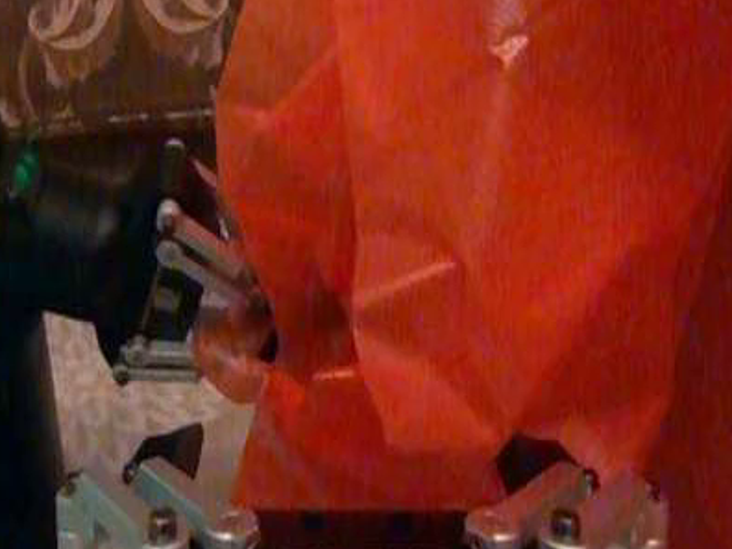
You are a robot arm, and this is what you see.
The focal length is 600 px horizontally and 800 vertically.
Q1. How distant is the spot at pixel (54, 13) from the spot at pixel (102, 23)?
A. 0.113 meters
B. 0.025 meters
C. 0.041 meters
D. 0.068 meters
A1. D

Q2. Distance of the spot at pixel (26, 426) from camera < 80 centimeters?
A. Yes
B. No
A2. A

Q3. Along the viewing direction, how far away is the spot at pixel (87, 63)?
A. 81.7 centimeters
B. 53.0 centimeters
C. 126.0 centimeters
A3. A

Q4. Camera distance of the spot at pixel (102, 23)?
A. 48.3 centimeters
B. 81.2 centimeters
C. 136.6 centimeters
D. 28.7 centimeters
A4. B

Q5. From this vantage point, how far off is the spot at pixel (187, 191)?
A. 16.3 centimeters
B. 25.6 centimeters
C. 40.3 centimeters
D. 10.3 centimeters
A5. B

